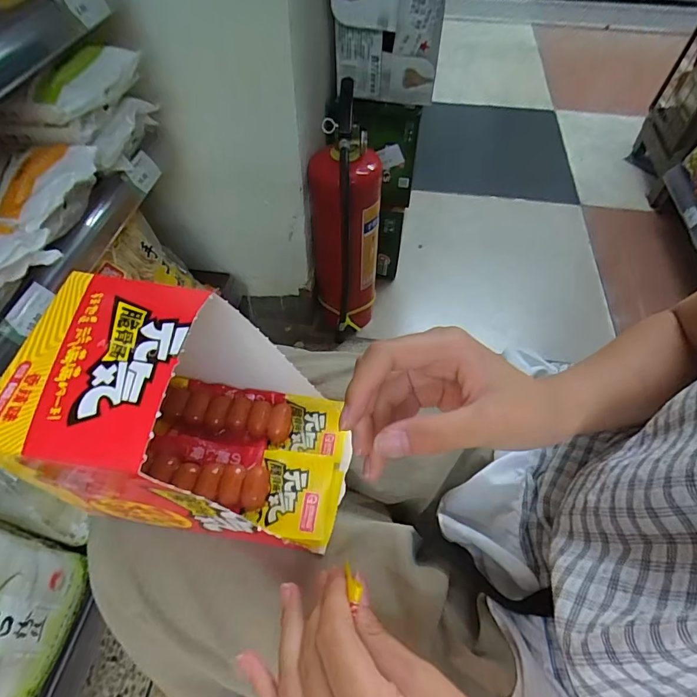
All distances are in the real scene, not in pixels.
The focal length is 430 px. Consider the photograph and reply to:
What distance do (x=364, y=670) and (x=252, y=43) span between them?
0.725 m

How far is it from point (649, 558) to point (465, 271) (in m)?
1.228

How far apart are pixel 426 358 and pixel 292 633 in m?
0.148

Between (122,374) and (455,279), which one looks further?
(455,279)

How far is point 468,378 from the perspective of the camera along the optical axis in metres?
0.222

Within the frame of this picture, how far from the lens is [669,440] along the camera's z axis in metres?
0.243

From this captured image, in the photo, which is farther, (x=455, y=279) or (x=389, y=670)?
(x=455, y=279)

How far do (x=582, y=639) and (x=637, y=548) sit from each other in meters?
0.059

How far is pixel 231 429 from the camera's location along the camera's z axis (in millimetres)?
335

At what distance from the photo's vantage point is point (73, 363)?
0.222 meters

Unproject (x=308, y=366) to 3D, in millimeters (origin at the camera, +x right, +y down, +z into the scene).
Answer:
(-37, 17, 401)

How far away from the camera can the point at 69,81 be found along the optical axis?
0.482 m

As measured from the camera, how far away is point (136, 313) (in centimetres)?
23.8

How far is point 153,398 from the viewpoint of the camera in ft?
0.690

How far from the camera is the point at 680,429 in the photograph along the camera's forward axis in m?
0.242

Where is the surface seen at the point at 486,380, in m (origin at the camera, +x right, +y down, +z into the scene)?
(0.070, 0.016, 0.221)

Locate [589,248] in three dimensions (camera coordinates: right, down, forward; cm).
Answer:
(75.6, -31.5, 136.3)

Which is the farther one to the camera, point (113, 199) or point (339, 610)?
point (113, 199)

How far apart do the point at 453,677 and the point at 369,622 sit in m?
0.133

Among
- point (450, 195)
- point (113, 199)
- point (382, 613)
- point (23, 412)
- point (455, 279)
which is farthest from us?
point (450, 195)

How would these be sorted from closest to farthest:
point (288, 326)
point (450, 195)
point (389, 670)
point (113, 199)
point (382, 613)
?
point (389, 670) < point (382, 613) < point (113, 199) < point (288, 326) < point (450, 195)

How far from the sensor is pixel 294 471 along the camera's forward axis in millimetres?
312

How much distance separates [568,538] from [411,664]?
0.140m
